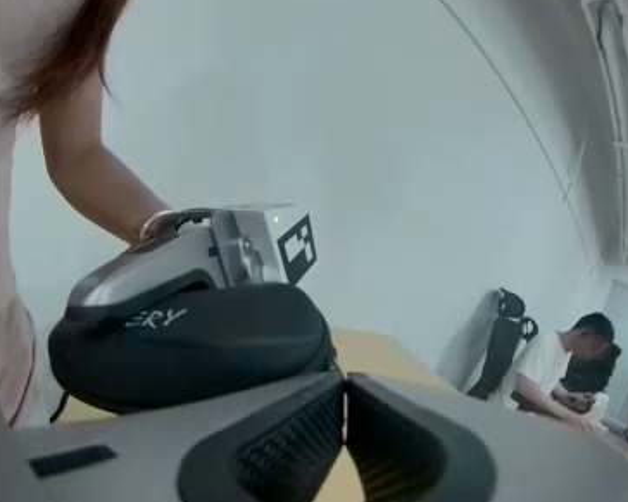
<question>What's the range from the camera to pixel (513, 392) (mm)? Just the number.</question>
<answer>982</answer>
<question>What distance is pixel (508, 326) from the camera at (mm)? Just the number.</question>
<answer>1248</answer>
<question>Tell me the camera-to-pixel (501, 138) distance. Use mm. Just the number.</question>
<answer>1044</answer>
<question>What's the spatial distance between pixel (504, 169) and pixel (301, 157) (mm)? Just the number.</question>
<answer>1107</answer>
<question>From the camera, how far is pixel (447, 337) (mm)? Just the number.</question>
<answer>1286</answer>
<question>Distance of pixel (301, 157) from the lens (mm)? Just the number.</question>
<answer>749</answer>
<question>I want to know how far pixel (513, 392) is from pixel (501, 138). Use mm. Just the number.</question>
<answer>1297</answer>
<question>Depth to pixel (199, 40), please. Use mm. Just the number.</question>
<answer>555</answer>
